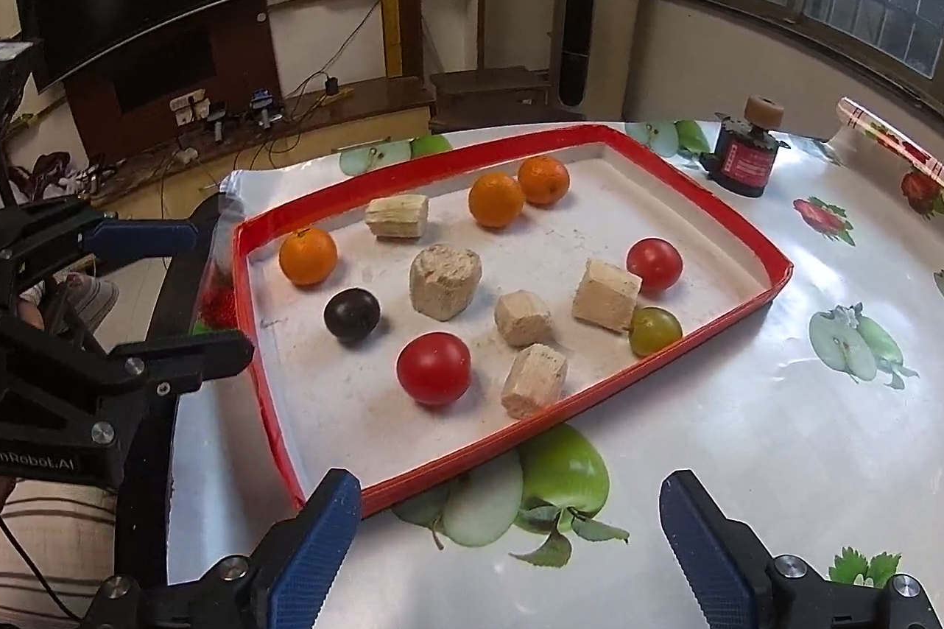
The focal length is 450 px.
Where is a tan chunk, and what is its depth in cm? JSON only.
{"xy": [445, 276], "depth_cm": 21.5}
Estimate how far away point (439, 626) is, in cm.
14.4
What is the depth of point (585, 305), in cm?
22.8
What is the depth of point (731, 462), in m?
0.189
